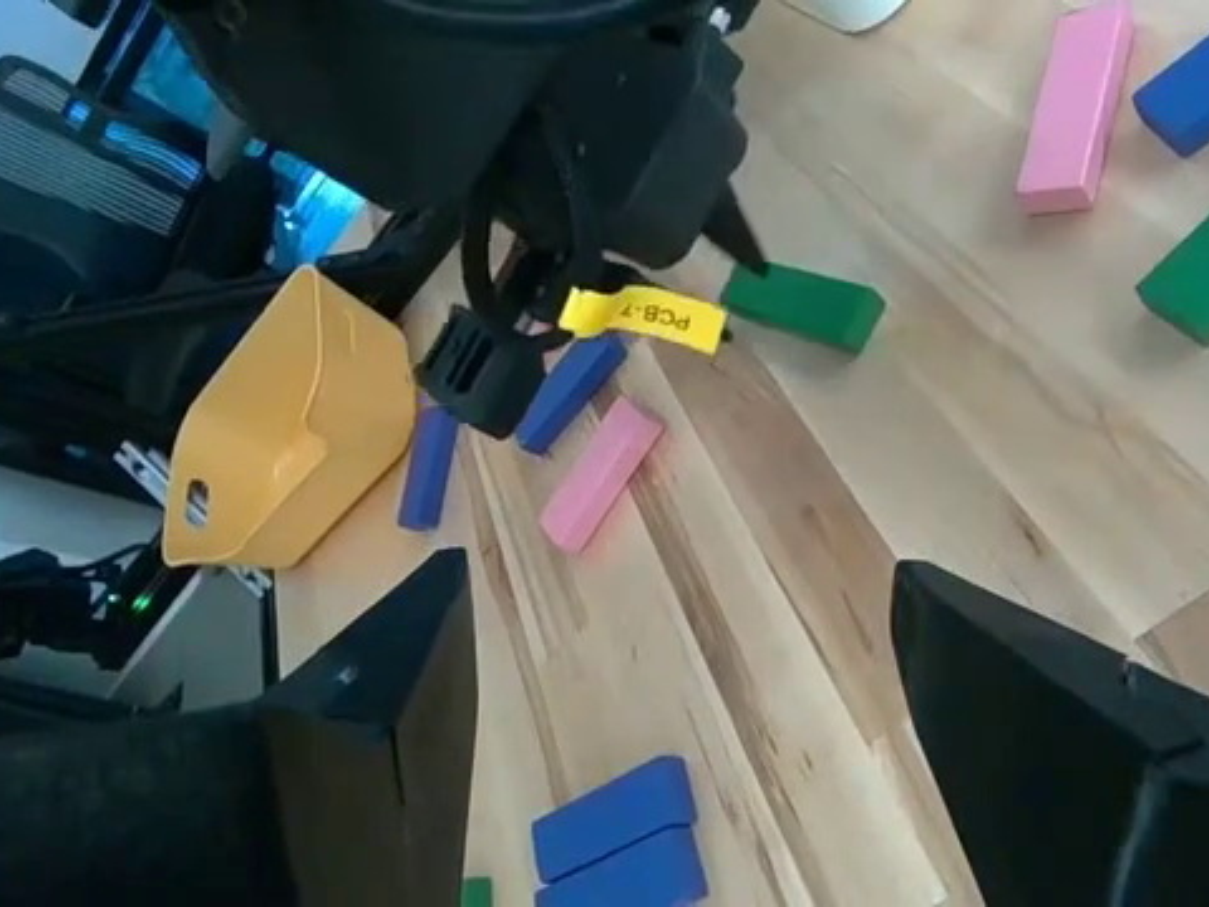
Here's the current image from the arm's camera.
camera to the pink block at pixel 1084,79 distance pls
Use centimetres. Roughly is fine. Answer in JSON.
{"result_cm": 28}
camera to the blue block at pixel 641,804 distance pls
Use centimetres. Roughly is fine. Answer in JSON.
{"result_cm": 31}
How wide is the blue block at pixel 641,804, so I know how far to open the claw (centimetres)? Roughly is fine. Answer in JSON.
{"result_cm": 2}
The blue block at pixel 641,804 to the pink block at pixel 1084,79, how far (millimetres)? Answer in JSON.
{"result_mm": 307}
